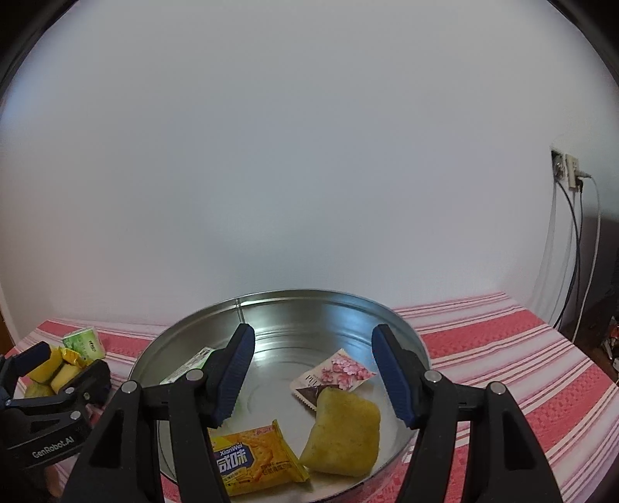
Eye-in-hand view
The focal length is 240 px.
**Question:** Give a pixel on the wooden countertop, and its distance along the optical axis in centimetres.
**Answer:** I can't see the wooden countertop here.

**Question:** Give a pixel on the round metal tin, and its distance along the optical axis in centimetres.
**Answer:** (348, 310), 26.2 cm

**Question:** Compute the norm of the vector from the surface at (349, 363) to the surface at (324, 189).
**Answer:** About 22.3 cm.

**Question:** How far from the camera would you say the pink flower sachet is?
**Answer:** About 22.2 cm.

